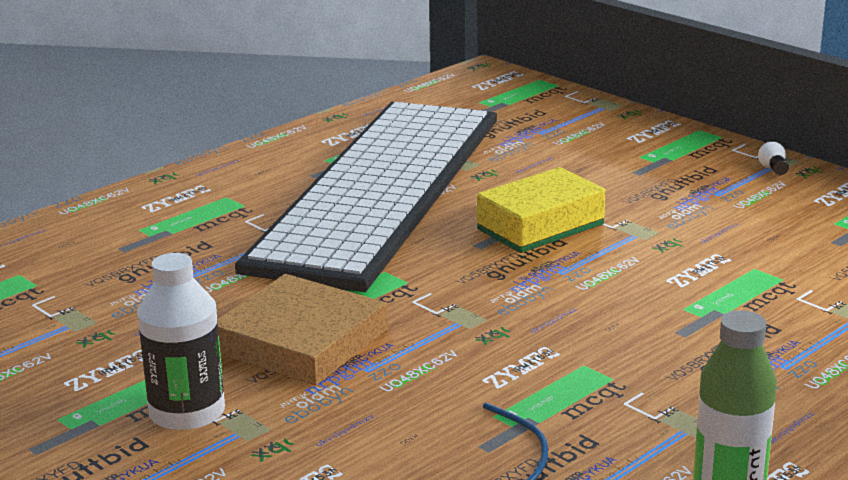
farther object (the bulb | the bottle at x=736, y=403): the bulb
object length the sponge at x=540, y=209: 0.13m
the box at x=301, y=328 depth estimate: 1.25m
